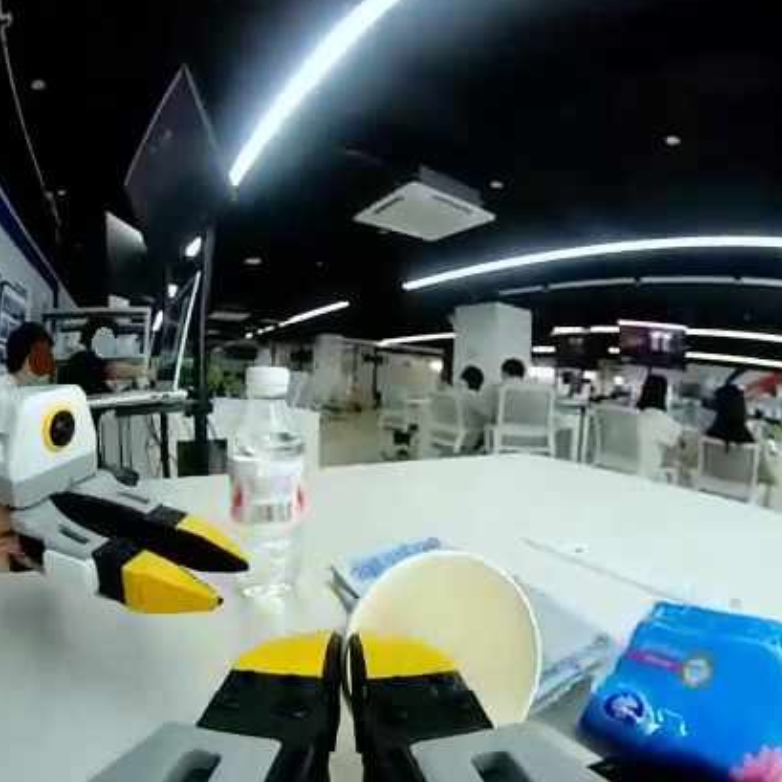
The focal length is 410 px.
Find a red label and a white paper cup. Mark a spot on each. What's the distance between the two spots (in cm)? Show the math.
Red label: pixel (266, 484), depth ≈ 27.9 cm
White paper cup: pixel (454, 628), depth ≈ 12.9 cm
Gap across the image ≈ 9.8 cm
Depth gap = 27.9 - 12.9 = 15.0 cm
Distance = sqrt(gap across the image^2 + depth gap^2) = sqrt(9.8^2 + 15.0^2) = 17.9 cm
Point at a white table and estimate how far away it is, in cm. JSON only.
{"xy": [33, 695], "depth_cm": 15.5}
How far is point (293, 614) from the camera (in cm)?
29.4
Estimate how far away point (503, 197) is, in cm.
290.1
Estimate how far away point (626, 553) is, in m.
0.385
